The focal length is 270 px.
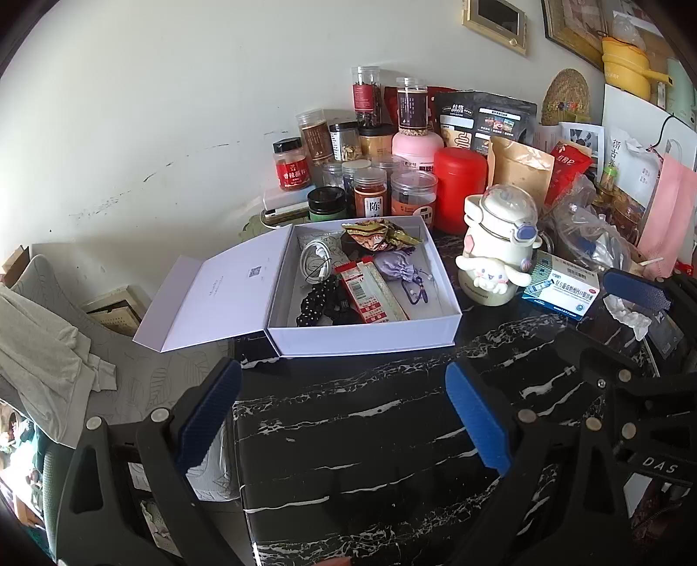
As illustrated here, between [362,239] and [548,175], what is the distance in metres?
0.357

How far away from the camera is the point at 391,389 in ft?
0.944

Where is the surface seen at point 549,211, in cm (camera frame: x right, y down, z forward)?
(39.6, -13.4, 39.4)

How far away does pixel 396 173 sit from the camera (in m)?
0.460

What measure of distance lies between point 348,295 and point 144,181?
564 mm

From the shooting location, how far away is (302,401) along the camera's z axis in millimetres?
287

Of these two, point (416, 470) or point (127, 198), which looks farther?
point (127, 198)

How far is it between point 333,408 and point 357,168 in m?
0.413

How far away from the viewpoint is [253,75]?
414 mm

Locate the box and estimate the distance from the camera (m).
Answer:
(362, 335), 0.300 m

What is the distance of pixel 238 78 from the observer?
0.407 meters

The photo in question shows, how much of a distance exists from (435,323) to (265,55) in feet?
1.925

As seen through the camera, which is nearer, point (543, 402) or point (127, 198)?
point (543, 402)

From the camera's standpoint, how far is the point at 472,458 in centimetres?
21.2

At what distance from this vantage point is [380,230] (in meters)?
0.383

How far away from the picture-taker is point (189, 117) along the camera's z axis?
16.90 inches

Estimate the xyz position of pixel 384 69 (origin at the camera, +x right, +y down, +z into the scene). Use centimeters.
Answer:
(8.9, -47.2, 45.7)

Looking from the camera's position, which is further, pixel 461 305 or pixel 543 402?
pixel 461 305
